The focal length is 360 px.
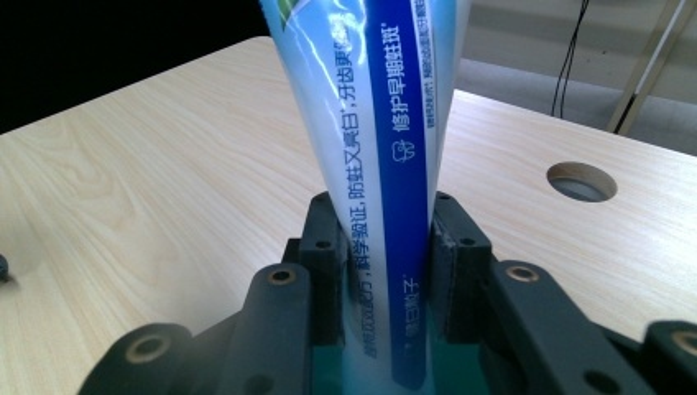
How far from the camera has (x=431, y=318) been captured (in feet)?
0.300

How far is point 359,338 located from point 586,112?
1530 mm

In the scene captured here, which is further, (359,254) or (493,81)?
(493,81)

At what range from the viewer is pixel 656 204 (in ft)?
0.852

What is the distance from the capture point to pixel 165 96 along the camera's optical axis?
18.85 inches

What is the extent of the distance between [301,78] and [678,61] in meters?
1.425

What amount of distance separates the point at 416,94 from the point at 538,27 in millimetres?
1430

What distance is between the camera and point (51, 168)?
1.223 ft

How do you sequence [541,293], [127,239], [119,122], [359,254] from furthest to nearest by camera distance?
[119,122] → [127,239] → [359,254] → [541,293]

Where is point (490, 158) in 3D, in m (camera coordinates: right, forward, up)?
(0.127, 0.317, 0.034)

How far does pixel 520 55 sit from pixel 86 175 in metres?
1.410

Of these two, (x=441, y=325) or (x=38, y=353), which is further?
(x=38, y=353)

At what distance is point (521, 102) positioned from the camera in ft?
4.754

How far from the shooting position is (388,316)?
9.1 cm

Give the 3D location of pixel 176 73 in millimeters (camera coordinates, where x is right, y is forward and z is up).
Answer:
(-259, 539, 187)

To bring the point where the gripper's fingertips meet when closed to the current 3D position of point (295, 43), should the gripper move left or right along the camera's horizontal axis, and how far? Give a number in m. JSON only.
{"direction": "left", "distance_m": 0.020}

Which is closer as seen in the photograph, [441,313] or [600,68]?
[441,313]

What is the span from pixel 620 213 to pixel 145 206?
38.0 centimetres

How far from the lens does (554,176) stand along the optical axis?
0.305 meters

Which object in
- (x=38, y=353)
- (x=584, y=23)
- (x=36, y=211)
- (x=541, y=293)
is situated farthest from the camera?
(x=584, y=23)

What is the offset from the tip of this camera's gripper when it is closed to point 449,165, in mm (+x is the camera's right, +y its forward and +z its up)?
(81, 204, 34)

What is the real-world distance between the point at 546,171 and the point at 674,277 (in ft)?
0.367

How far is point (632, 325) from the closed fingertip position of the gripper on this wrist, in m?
0.184

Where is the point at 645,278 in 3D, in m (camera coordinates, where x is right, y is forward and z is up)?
(0.183, 0.218, -0.050)

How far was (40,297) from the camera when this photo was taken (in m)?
0.249

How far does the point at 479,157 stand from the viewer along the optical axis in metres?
0.320

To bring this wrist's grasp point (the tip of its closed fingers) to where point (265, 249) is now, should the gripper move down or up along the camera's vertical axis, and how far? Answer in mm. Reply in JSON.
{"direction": "down", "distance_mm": 32}
